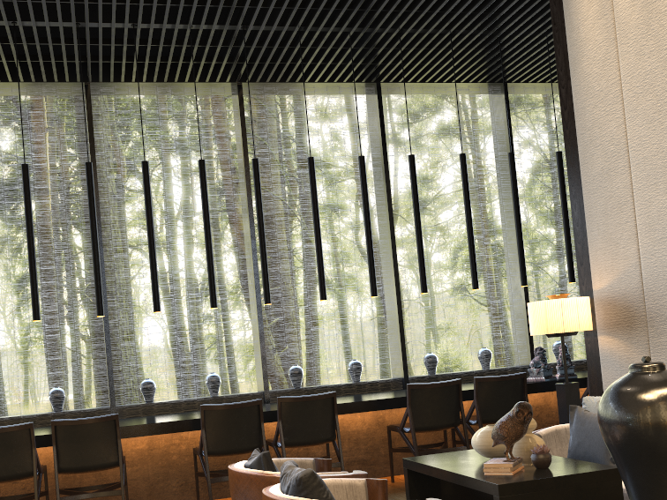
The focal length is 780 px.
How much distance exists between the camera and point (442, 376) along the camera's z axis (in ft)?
27.3

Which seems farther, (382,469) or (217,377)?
(217,377)

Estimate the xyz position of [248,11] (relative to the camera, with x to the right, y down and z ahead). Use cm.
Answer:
(-75, -208, 706)

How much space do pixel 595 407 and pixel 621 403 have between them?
2.16m

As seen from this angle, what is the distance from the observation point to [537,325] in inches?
192

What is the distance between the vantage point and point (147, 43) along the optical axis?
6941 millimetres

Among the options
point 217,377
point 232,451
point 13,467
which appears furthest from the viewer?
point 217,377

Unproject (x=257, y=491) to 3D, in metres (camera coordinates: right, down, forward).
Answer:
(-0.35, 1.11, 3.48)

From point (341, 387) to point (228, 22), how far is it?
12.1 ft

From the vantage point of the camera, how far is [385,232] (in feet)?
27.8

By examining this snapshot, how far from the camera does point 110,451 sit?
5.36m

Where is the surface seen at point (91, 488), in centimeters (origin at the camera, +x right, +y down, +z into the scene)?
(-180, 177, 559)

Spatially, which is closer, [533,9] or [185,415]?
[185,415]

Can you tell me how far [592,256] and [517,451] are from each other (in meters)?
1.99

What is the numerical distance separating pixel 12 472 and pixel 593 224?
420cm

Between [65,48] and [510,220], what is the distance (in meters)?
4.97

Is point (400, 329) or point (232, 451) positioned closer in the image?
point (232, 451)

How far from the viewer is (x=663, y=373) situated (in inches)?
92.0

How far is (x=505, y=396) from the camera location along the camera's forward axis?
6262 mm

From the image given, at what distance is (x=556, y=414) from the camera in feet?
23.7

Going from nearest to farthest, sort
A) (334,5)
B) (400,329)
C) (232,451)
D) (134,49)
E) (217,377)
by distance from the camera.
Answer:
(232,451) → (334,5) → (134,49) → (217,377) → (400,329)

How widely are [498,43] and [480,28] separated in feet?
1.35

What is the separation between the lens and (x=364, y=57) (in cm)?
779
